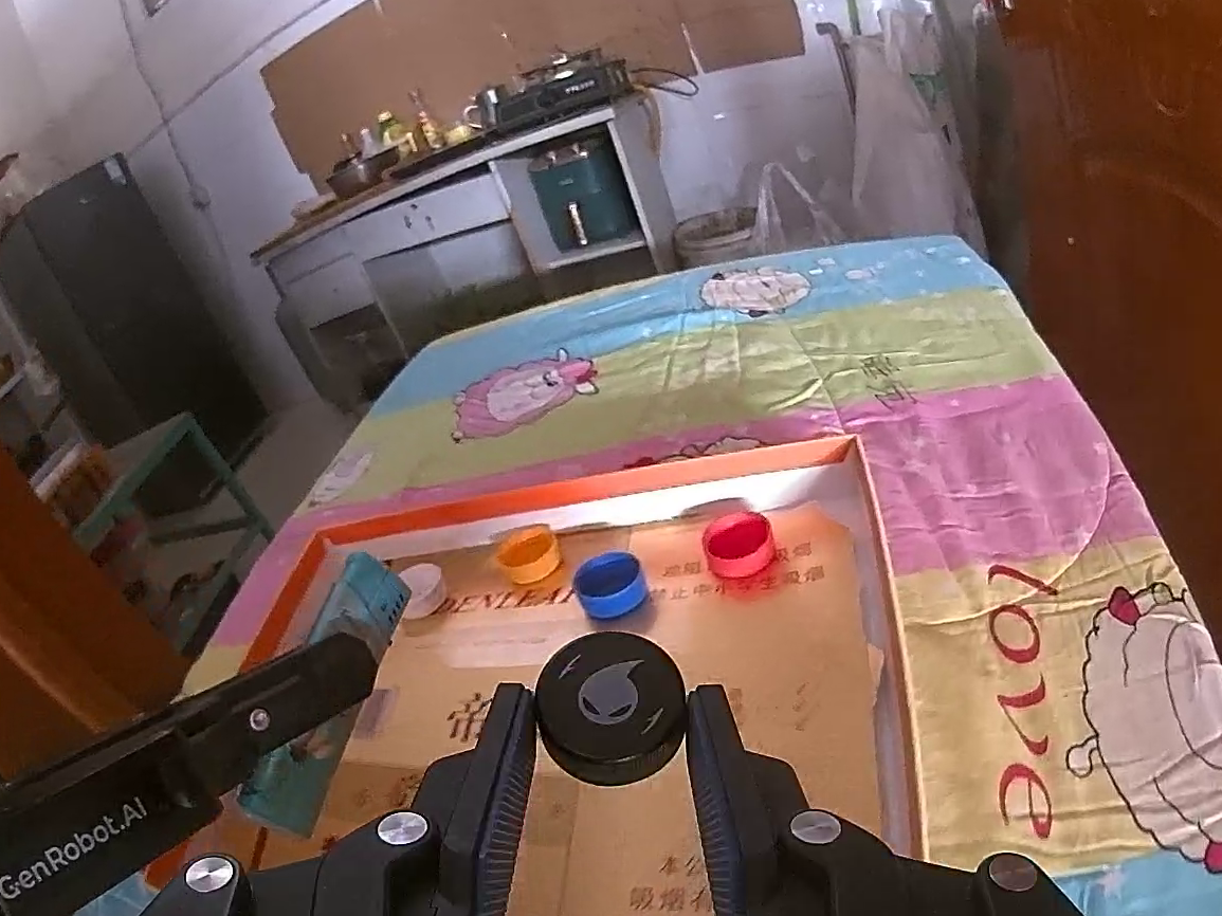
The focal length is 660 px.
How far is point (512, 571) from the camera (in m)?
0.305
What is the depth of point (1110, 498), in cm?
23.3
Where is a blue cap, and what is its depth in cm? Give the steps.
Pixel: (613, 580)
Edge pixels: (577, 598), (642, 572)
Size in the image = √((642 − 577)² + (598 − 572)²) = 70 px
Physical size ≈ 2.9 cm
Depth = focal length × physical size / size in the image = 660 × 2.9 / 70 = 27.3 cm
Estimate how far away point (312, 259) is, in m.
1.701
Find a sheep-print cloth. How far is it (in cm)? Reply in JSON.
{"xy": [1071, 704], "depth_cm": 17.9}
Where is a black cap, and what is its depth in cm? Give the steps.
Pixel: (606, 699)
Edge pixels: (606, 631), (615, 784)
Size in the image = √((615 − 606)² + (784 − 631)²) = 153 px
Physical size ≈ 3.0 cm
Depth = focal length × physical size / size in the image = 660 × 3.0 / 153 = 12.9 cm
